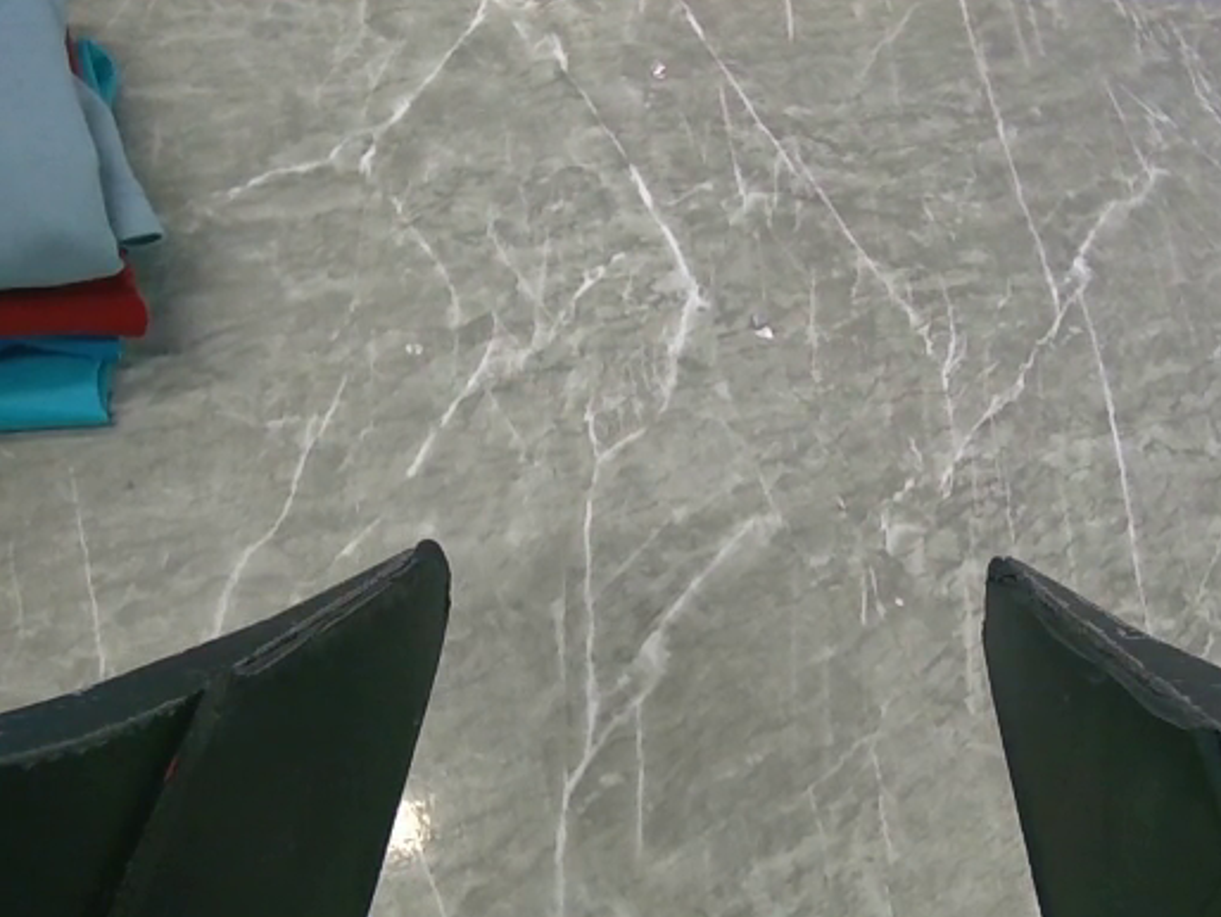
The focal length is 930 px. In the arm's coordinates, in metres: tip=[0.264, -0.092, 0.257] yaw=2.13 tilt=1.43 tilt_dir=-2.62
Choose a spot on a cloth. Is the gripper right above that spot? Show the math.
Cloth: at (48, 381)
Where the gripper would land: (554, 833)
Error right in the image: about -0.217 m
Error up in the image: about 0.149 m
Image right, in the arm's axes = (cos(yaw), sin(yaw)) = (cos(2.13), sin(2.13)) = (-0.531, 0.848)
Image up, in the arm's axes = (-sin(yaw), cos(yaw)) = (-0.848, -0.531)
Move = error right * image right + error up * image up = -0.217 * (-0.531, 0.848) + 0.149 * (-0.848, -0.531) = (-0.011, -0.263) m
Target = tip + move = (0.264, -0.092) + (-0.011, -0.263) = (0.253, -0.355) m
Distance to move = sqrt((-0.011)^2 + (-0.263)^2) = 0.263 m
Lined up (within 0.02 m)? 0.263 >= 0.02, so no
